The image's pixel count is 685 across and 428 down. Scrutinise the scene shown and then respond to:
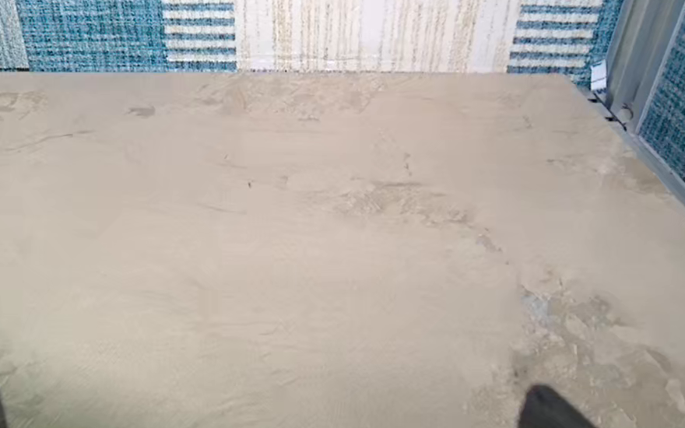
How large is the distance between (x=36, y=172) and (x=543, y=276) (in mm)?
326

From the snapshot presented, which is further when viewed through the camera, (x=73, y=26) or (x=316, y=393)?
(x=73, y=26)

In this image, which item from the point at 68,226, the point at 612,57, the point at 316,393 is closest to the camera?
the point at 316,393

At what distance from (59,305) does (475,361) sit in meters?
0.21

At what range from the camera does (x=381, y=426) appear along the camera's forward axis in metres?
0.24

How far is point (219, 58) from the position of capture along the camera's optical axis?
48.3cm

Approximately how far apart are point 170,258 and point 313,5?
270mm

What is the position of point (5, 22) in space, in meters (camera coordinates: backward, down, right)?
(-0.444, -0.170, -0.323)

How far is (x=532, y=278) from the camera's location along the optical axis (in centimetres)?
30.9

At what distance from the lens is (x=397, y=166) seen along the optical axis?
1.233ft

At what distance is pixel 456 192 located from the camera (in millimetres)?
359

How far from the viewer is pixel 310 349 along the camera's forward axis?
0.26 meters

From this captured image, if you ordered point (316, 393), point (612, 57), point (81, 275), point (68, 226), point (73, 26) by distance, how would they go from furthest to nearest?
1. point (612, 57)
2. point (73, 26)
3. point (68, 226)
4. point (81, 275)
5. point (316, 393)

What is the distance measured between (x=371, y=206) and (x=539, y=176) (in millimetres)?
122

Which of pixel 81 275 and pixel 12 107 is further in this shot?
pixel 12 107

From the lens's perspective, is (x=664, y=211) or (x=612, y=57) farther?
(x=612, y=57)

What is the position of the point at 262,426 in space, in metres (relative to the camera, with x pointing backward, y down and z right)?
(-0.234, 0.082, -0.035)

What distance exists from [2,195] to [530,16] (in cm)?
44.9

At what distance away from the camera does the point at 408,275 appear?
0.30m

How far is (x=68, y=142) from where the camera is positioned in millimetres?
370

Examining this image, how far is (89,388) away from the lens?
0.24 metres

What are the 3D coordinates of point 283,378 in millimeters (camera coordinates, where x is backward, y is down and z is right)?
(-250, 68, -29)

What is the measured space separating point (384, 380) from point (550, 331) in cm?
8.8
